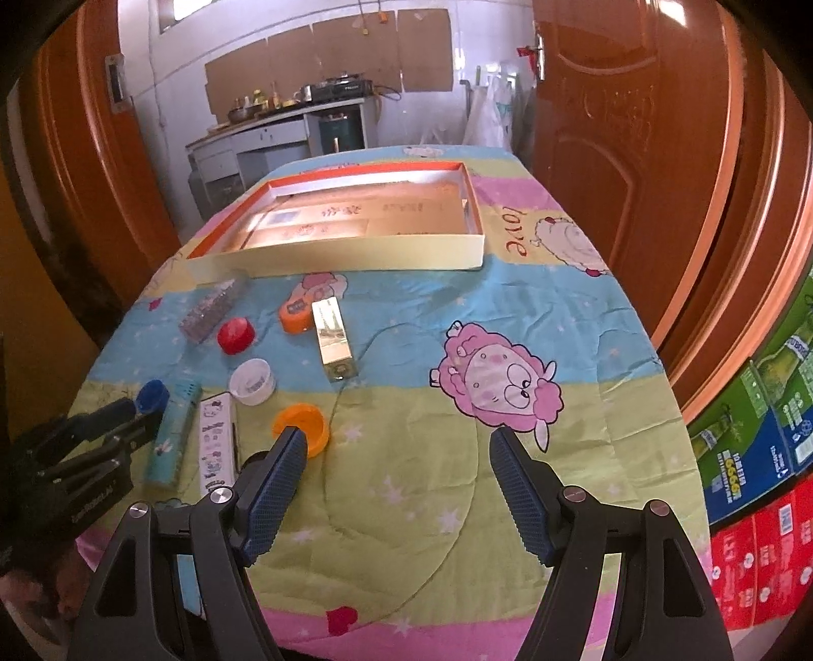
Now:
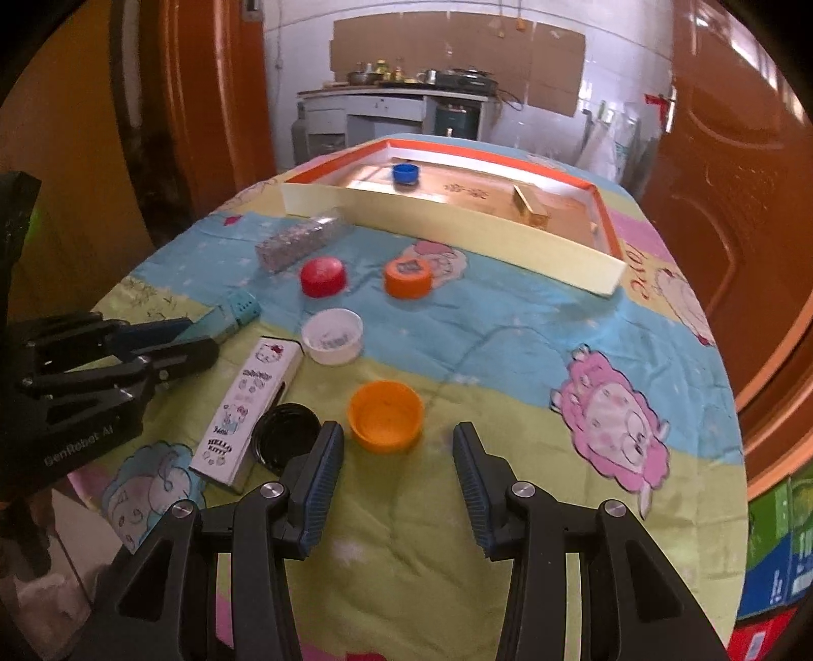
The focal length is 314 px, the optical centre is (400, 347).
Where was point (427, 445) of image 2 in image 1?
[337, 442]
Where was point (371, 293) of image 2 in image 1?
[274, 337]
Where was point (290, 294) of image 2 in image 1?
[215, 357]
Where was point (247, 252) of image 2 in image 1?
[174, 331]
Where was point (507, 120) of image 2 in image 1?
[389, 113]
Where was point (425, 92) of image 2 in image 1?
[303, 110]
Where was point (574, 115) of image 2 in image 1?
[452, 88]
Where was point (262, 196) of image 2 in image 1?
[173, 273]
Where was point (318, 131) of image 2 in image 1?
[213, 178]
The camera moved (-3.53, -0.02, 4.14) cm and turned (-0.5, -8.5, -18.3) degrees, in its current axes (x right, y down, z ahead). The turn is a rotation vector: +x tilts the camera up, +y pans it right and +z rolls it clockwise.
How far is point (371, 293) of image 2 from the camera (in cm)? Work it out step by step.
Same point in image 1: (274, 337)
Lens distortion: too large to triangulate
Estimated depth: about 19.0 cm
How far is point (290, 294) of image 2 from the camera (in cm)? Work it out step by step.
Same point in image 1: (215, 357)
Lens distortion: too large to triangulate
Estimated depth: about 19.2 cm
